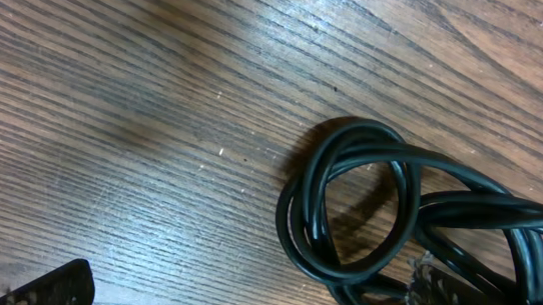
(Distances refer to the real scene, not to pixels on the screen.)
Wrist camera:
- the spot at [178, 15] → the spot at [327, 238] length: 10.1 cm.
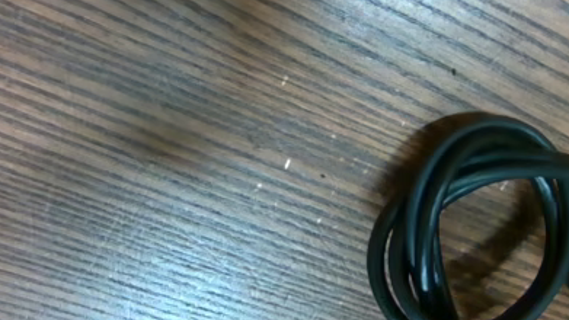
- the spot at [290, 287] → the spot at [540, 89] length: 9.4 cm.
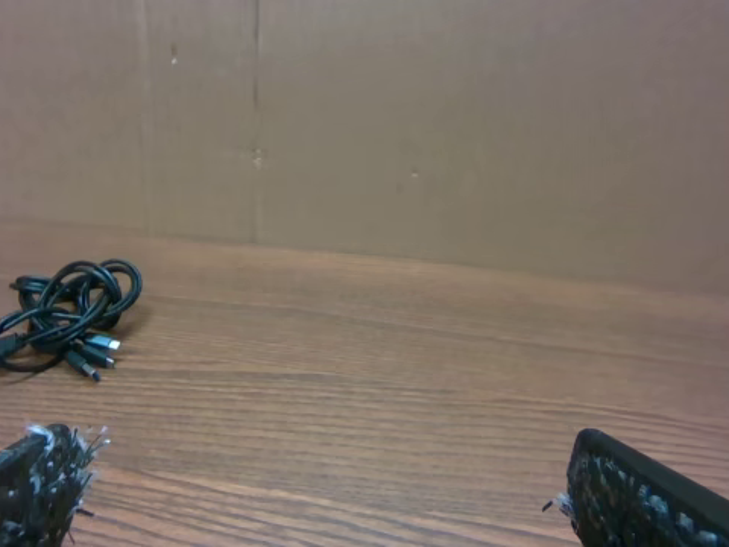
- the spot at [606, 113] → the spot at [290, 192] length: 36.8 cm.
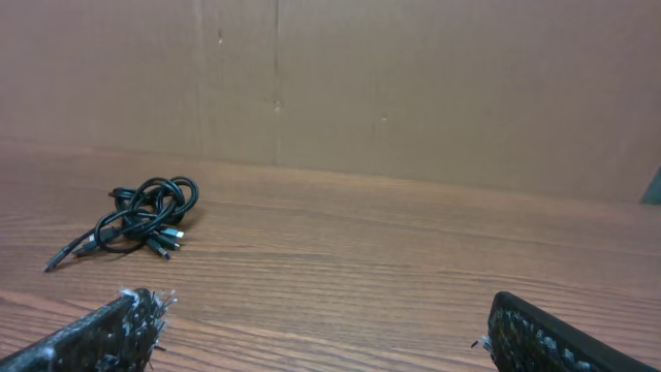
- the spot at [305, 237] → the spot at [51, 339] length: 38.0 cm.
